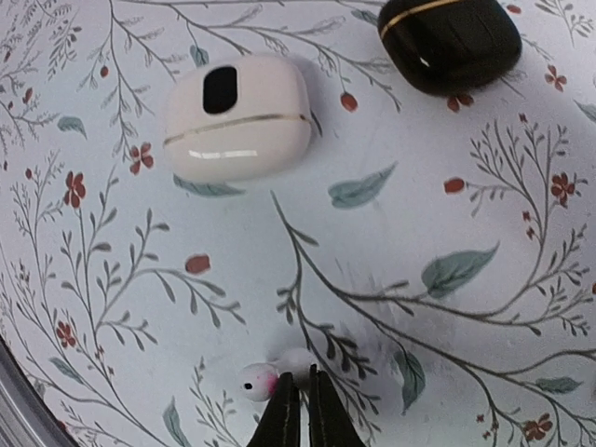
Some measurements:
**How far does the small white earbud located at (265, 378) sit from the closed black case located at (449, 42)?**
12.6 centimetres

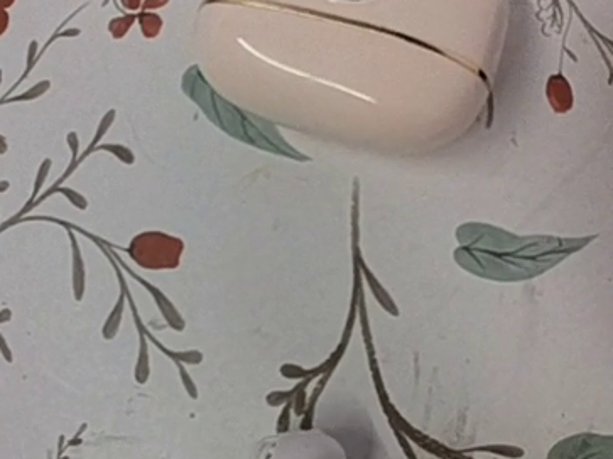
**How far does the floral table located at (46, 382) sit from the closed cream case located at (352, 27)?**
9.0 centimetres

